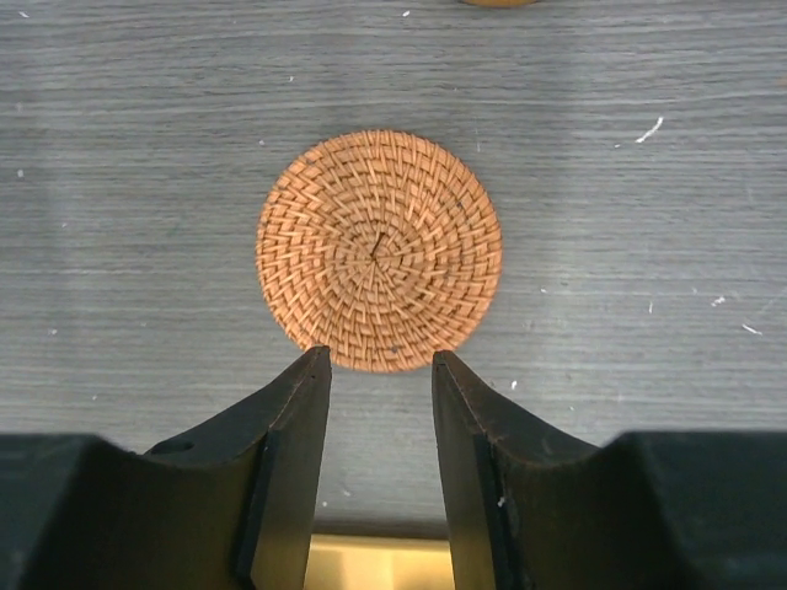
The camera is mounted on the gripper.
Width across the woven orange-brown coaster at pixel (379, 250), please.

9.9 cm

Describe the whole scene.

A view from above shows a round, woven, orange-brown mat on a grey wood-grain surface with scattered pale marks. Two dark gripper fingers come in from the bottom, with a yellowish object partly visible between them at the lower edge. A small part of another orange-brown object shows at the top edge.

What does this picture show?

A round woven orange-brown mat lies on a grey wood-grain surface, with two dark gripper fingers reaching in from the bottom of the view.

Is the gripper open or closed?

The gripper is open.

